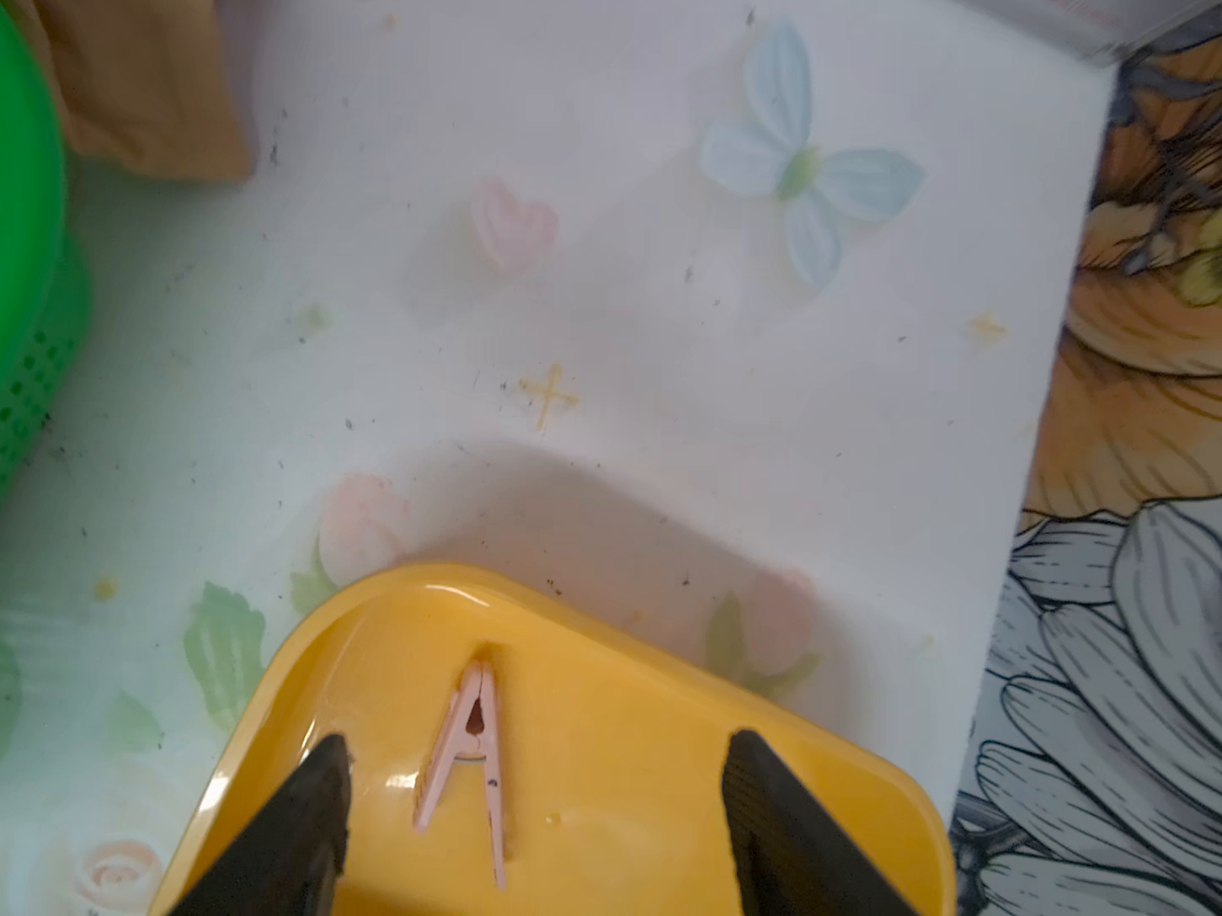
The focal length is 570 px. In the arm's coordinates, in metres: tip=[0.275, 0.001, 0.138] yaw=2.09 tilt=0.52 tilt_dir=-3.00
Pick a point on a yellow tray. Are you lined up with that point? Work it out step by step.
Yellow tray: pixel (664, 719)
Spot straight below the gripper: (473, 573)
Error right in the image: about 0.081 m
Error up in the image: about -0.059 m
Image right, in the arm's axes = (cos(yaw), sin(yaw)) = (cos(2.09), sin(2.09)) = (-0.496, 0.868)
Image up, in the arm's axes = (-sin(yaw), cos(yaw)) = (-0.868, -0.496)
Move = error right * image right + error up * image up = 0.081 * (-0.496, 0.868) + (-0.059) * (-0.868, -0.496) = (0.011, 0.100) m
Goal = tip + move = (0.275, 0.001) + (0.011, 0.100) = (0.286, 0.101) m
Length of the move = sqrt(0.011^2 + 0.100^2) = 0.101 m
Lined up (within 0.02 m)? 0.101 >= 0.02, so no
